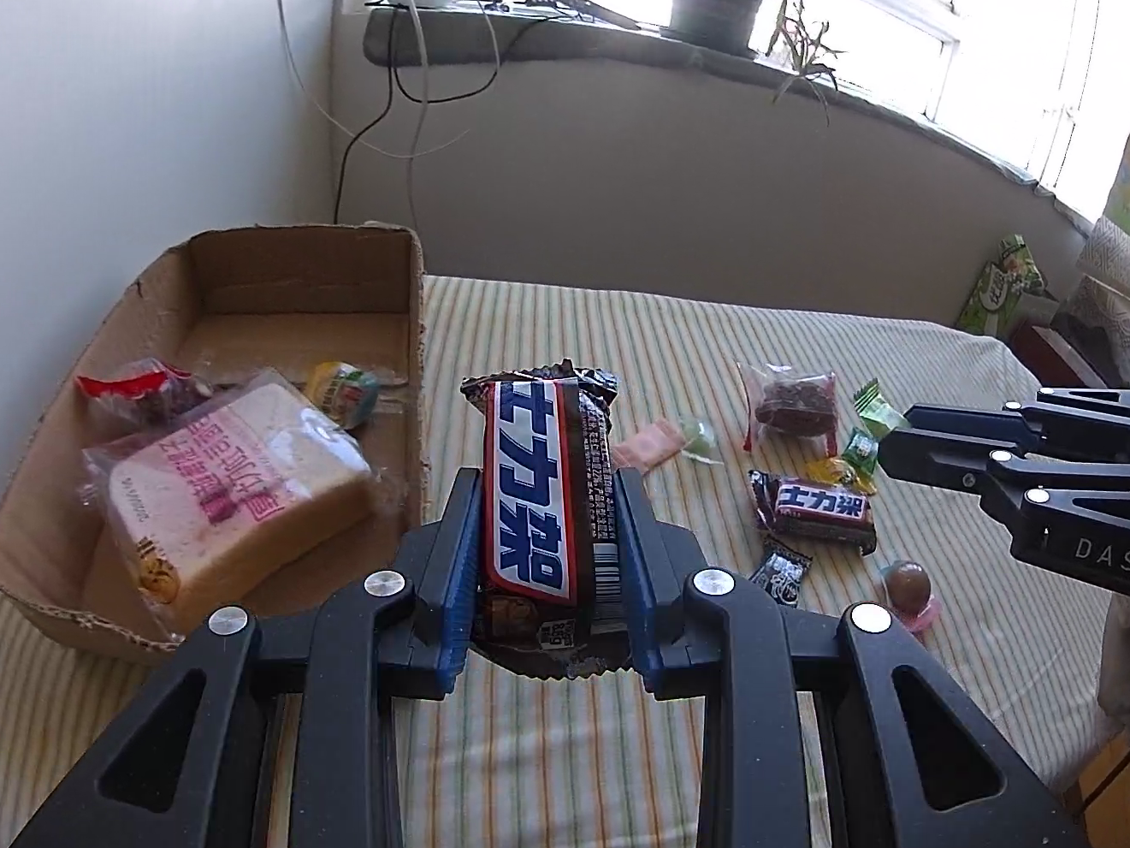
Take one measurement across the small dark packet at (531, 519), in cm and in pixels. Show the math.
Physical size ≈ 2.7 cm
Edge pixels: (482, 522), (614, 516)
Size in pixels = √((614 − 482)² + (522 − 516)²) = 132 px
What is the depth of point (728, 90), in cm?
60.9
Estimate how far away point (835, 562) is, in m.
0.224
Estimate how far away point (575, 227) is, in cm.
70.2
